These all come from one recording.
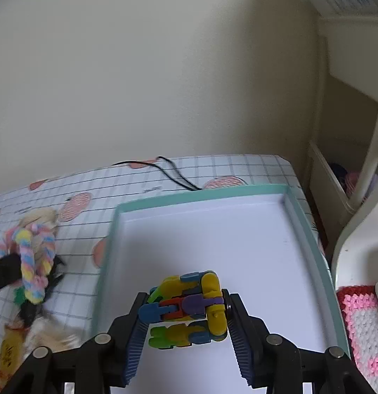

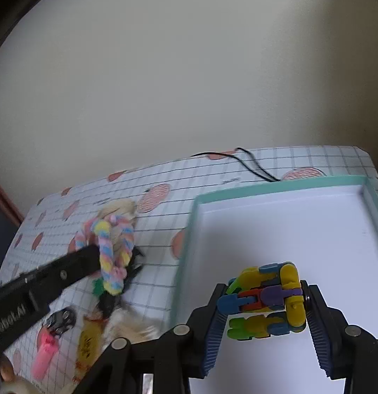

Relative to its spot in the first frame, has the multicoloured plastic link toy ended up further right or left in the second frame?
Right
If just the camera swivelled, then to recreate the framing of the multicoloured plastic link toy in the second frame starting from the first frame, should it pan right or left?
Left
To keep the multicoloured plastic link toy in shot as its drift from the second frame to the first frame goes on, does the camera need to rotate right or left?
Left
